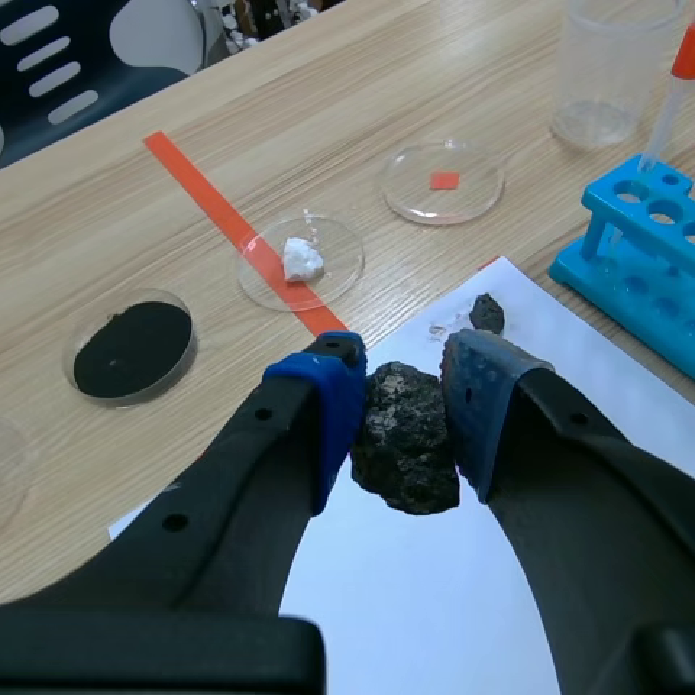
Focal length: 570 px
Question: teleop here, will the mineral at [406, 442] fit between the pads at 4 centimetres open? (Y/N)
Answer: Y

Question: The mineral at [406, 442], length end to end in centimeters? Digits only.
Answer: 3.7

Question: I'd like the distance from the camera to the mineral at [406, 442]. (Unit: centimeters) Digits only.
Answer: 13.5

